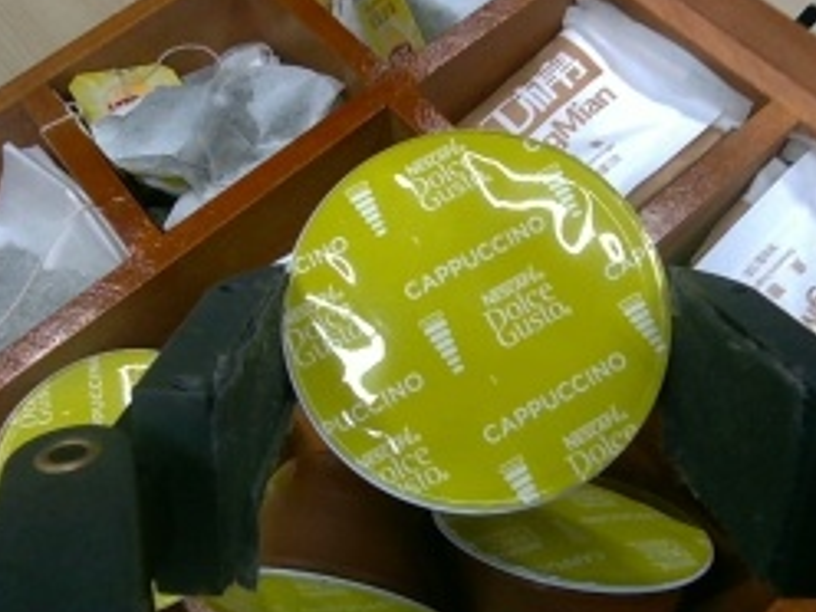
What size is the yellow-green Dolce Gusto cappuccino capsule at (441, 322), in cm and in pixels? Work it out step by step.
Real size ≈ 4.6 cm
Edges: (284, 322), (666, 322)
Apparent size = 666 - 284 = 382 px
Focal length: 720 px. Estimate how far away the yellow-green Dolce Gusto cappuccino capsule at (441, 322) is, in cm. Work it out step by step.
Depth = focal length × real size / apparent size = 720 × 4.6 / 382 = 8.7 cm
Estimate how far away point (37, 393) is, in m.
0.15
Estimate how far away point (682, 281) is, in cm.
8.9
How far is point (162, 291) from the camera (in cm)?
15.3
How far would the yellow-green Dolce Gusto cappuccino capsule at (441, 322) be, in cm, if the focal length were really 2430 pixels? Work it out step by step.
Depth = focal length × real size / apparent size = 2430 × 4.6 / 382 = 29.3 cm
